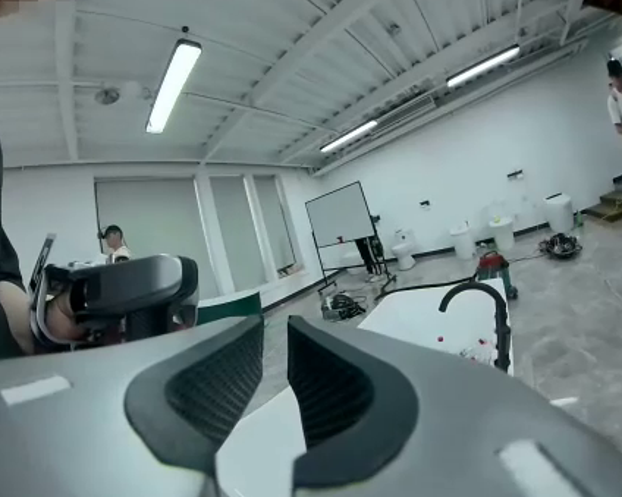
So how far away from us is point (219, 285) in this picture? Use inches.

approximately 142.1 in

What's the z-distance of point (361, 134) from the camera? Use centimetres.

approximately 446.2 cm

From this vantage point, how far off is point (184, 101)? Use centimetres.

approximately 196.6 cm

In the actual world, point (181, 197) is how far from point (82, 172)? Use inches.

approximately 64.0 in

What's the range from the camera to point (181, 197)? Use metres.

approximately 3.296 m

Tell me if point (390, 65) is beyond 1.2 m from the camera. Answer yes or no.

yes

